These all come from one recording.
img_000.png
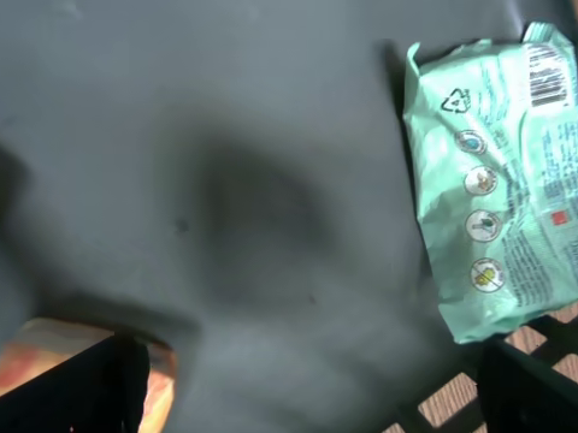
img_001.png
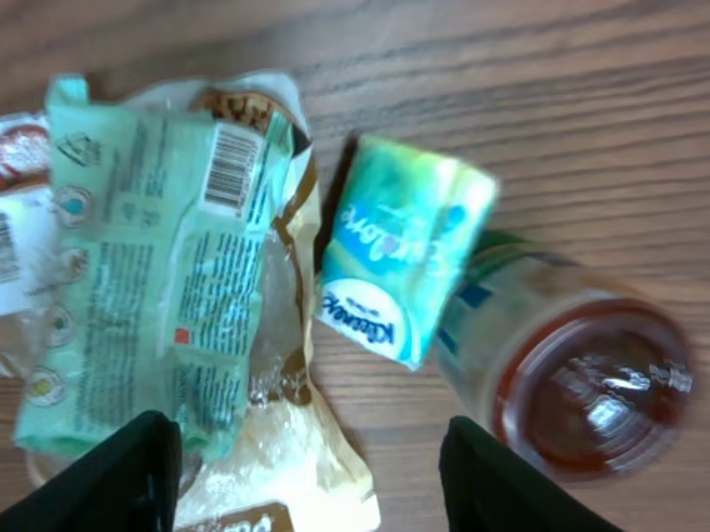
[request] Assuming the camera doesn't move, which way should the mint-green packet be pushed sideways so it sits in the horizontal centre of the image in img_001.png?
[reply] right
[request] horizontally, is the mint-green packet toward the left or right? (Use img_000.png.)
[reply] right
